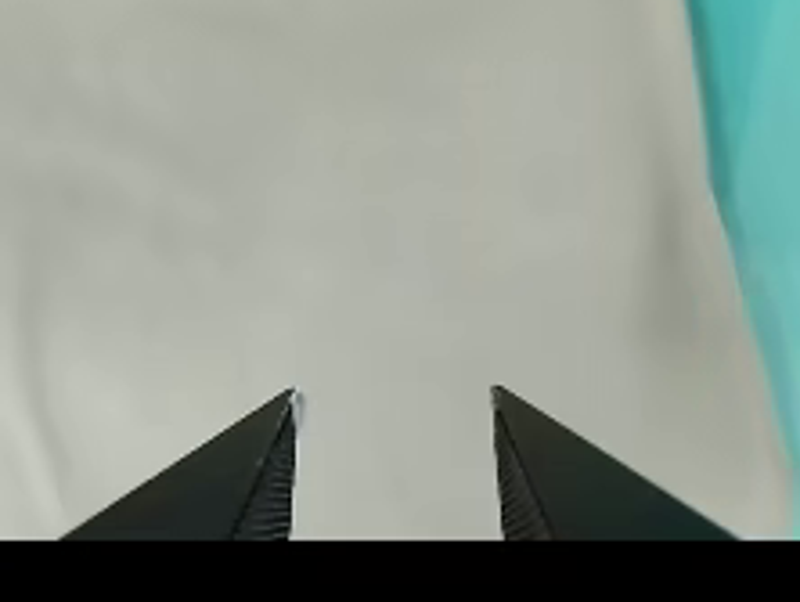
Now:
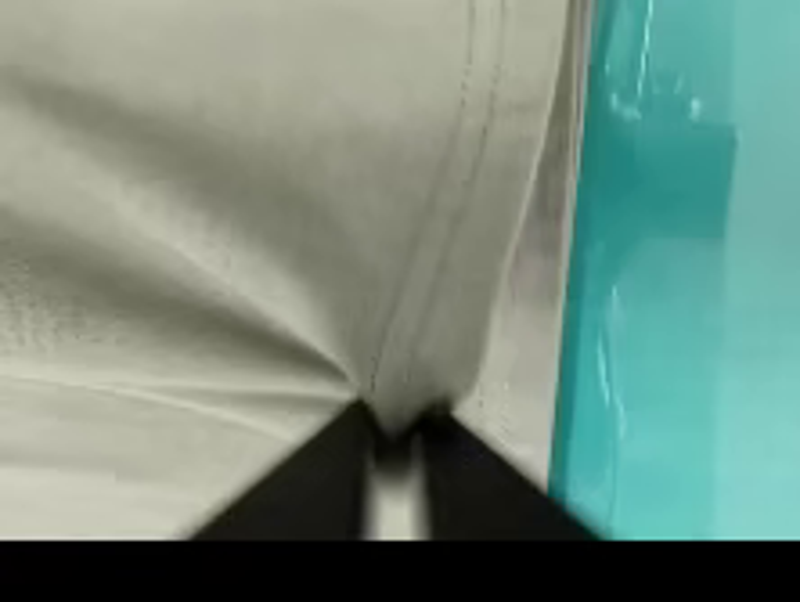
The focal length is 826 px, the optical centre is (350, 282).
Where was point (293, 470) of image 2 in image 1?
on the gripper
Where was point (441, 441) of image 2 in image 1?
on the gripper
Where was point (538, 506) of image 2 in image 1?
on the gripper
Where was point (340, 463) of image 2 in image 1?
on the gripper
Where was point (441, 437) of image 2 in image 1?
on the gripper
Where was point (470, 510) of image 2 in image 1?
on the gripper
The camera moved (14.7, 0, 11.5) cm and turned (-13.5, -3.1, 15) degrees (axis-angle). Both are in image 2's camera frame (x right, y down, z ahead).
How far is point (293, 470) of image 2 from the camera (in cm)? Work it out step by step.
Match in image 1: it moves with the camera, so can't triangulate
Estimated depth ~ 12.6 cm
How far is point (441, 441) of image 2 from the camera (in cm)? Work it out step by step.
Match in image 1: it moves with the camera, so can't triangulate
Estimated depth ~ 14.5 cm
